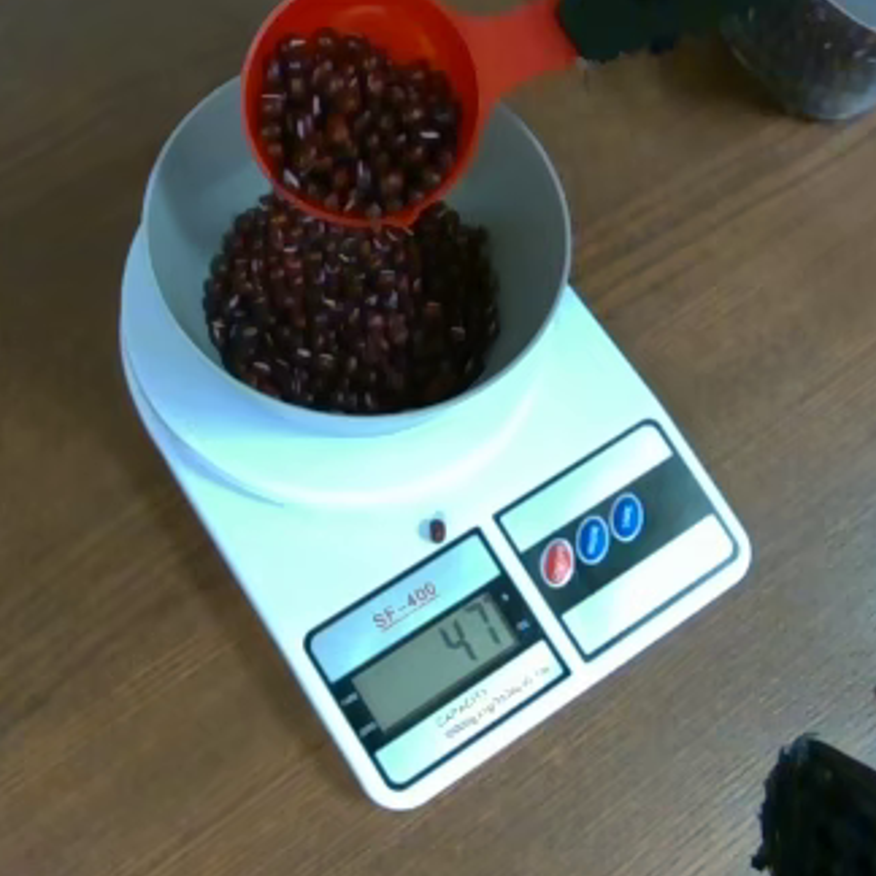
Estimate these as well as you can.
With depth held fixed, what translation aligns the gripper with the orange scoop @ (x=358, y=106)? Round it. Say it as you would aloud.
zero centimetres left and six centimetres up
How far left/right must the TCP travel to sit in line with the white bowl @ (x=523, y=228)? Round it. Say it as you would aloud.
five centimetres right
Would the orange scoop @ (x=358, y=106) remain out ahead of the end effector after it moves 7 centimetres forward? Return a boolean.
true
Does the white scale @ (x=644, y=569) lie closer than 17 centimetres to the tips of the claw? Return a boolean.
false
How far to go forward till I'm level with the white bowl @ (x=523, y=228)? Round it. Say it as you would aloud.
twenty centimetres
